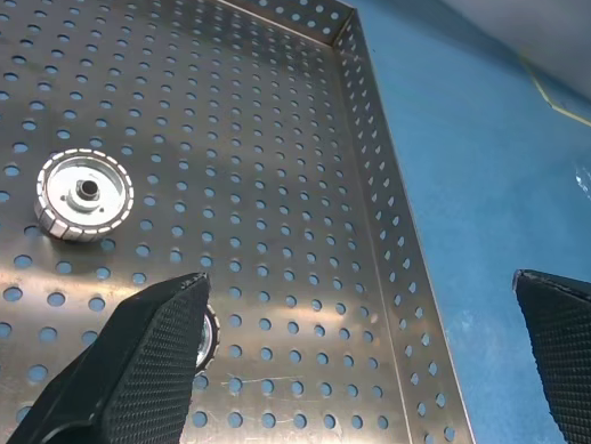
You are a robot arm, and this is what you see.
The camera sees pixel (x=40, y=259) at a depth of 0.19 m.
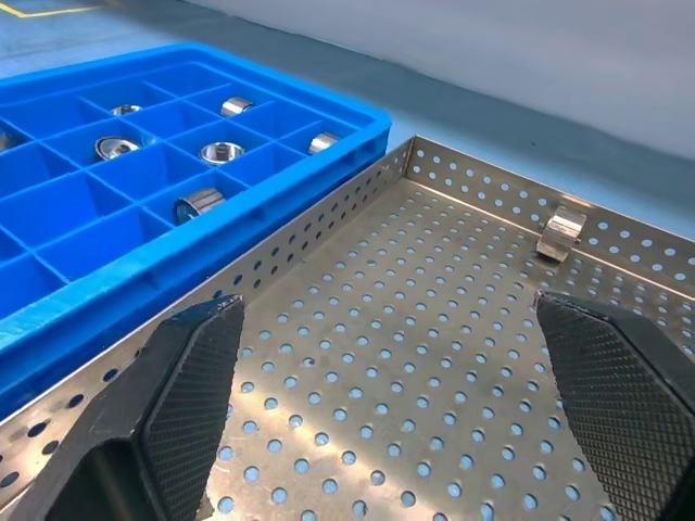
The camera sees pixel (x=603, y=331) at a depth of 0.08 m.
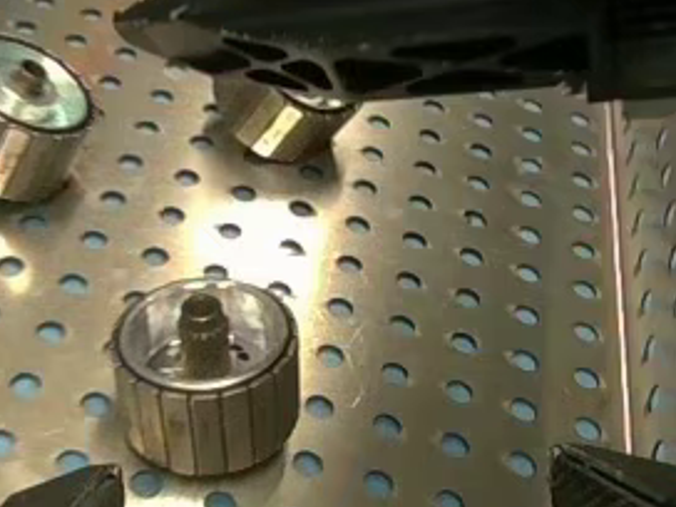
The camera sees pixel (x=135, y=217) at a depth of 0.23 m.
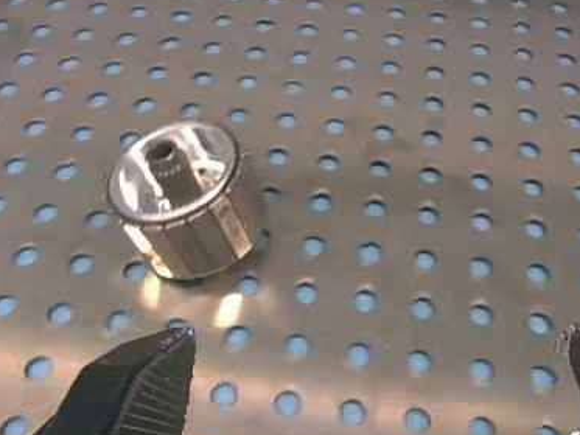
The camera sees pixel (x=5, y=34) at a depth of 0.23 m.
